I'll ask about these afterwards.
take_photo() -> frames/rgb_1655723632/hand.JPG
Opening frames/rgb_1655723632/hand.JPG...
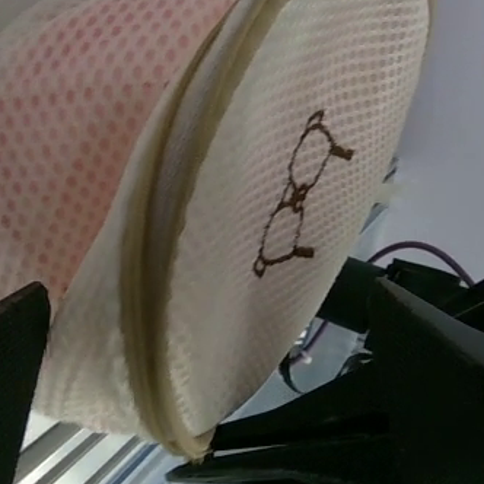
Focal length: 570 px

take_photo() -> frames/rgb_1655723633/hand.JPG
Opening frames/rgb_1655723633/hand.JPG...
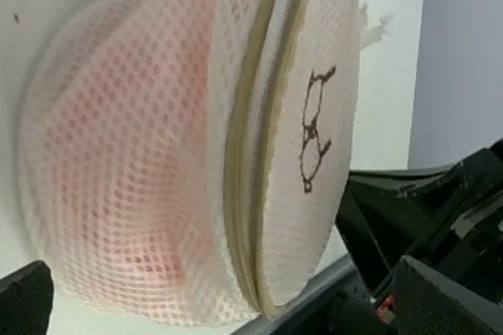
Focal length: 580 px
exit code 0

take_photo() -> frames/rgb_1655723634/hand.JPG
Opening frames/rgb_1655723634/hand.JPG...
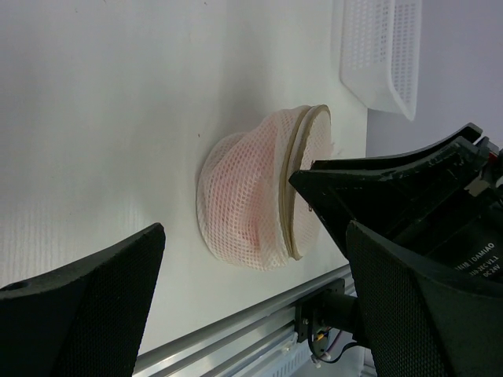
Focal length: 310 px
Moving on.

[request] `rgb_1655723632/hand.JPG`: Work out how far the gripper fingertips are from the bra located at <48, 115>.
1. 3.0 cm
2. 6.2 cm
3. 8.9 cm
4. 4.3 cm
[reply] 2. 6.2 cm
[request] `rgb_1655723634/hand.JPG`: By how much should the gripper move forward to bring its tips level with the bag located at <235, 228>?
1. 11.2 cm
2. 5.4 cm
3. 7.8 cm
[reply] 3. 7.8 cm
